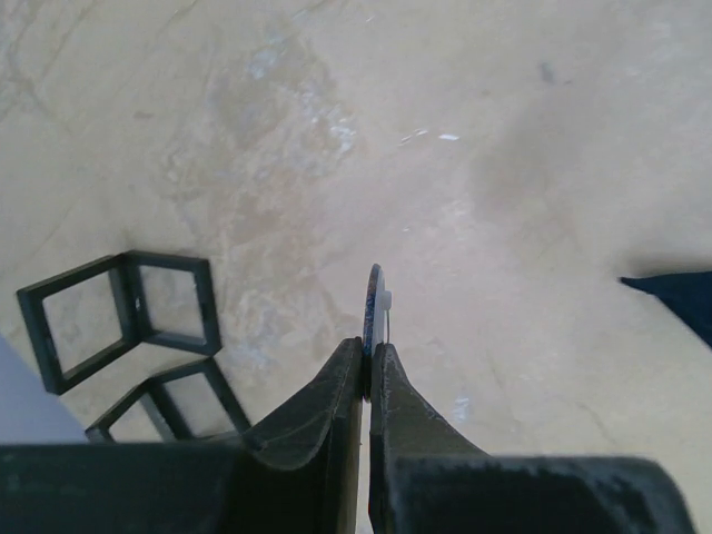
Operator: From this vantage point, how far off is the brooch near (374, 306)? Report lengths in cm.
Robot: 14.2 centimeters
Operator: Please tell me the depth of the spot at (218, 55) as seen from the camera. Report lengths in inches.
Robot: 10.8 inches
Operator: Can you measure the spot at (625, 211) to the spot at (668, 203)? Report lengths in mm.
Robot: 18 millimeters
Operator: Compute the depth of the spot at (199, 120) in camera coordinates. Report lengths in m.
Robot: 0.293 meters
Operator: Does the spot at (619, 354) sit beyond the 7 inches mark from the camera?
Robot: Yes
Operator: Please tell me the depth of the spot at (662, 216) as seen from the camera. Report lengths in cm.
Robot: 21.1 centimeters
